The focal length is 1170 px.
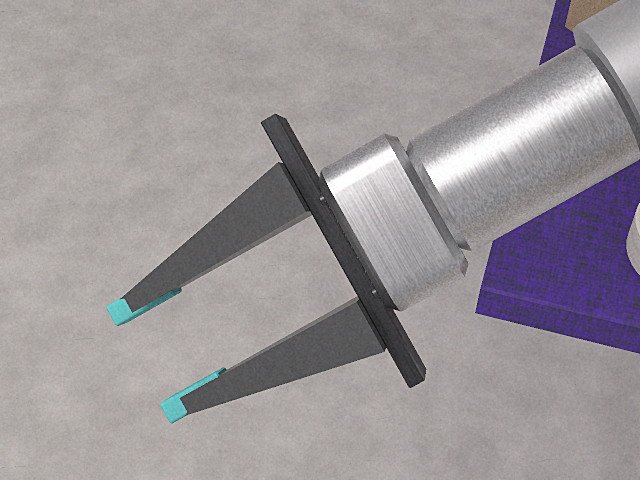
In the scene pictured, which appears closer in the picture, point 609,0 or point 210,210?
point 609,0

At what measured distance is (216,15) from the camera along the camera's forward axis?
6.796 ft

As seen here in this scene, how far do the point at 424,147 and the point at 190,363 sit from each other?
1227 mm

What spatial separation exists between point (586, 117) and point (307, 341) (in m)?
0.110

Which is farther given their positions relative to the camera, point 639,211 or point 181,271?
point 639,211

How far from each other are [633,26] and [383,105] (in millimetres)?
1583

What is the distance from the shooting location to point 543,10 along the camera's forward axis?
2.118m

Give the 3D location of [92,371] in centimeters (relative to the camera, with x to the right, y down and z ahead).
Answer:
(-30.0, 17.3, 154.5)

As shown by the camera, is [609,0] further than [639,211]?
Yes

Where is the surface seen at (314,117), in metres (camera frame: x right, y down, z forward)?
(-0.009, -0.199, 1.899)

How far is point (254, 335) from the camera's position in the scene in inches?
62.80

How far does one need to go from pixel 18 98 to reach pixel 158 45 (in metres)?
0.259

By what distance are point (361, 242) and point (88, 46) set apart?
5.619ft

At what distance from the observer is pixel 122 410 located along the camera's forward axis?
4.939 feet

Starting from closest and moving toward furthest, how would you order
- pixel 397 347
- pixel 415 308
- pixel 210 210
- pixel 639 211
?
1. pixel 397 347
2. pixel 639 211
3. pixel 415 308
4. pixel 210 210

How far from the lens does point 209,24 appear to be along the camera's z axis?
2.053 meters

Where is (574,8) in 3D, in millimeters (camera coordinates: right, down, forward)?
(215, -196, 991)

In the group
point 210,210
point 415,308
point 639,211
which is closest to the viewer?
point 639,211

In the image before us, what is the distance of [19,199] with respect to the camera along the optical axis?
1.751 metres

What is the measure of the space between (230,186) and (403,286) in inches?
56.26

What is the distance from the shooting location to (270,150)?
184.3 centimetres

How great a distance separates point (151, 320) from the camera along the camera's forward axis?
5.269 feet

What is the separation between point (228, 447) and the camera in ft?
4.837
